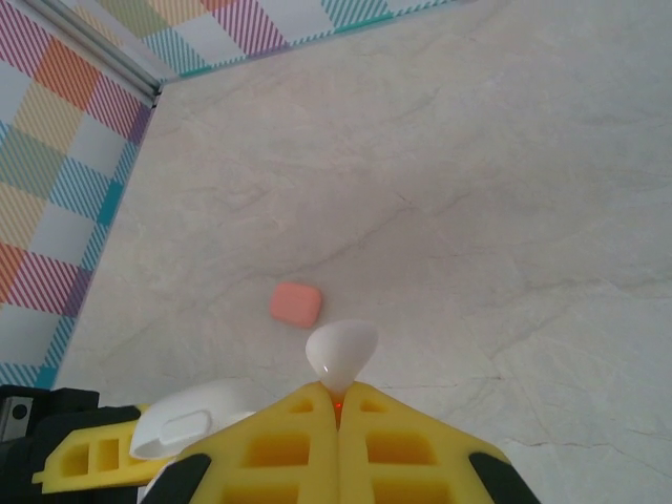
### Can you see whether pixel 420,114 or pixel 131,42 is farther from the camera?
pixel 131,42

### Can you see whether pixel 301,106 or pixel 126,202 is farther from the camera?
pixel 126,202

### Can you see whether pixel 308,129 or pixel 571,89 is farther from the camera?
pixel 308,129

### How far is it from pixel 308,129 over to pixel 131,42? Report lengths in mm. Digits only.
425

